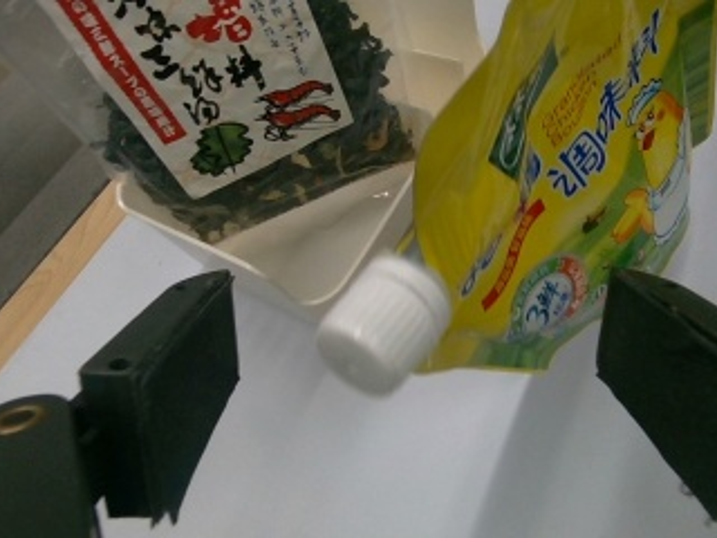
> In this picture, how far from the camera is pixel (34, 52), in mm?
204 millimetres from the camera.
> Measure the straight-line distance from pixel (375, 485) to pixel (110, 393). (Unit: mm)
Looks like 219 millimetres.
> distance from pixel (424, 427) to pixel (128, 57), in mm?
Looks like 230 millimetres.
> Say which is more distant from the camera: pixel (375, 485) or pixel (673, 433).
It would be pixel (375, 485).
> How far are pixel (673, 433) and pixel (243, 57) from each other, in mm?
My estimate is 220 millimetres.
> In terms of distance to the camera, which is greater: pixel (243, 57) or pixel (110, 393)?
My answer is pixel (243, 57).
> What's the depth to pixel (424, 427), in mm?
Depth: 265 millimetres.
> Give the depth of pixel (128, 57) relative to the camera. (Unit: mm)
Roughly 212 millimetres from the viewpoint.
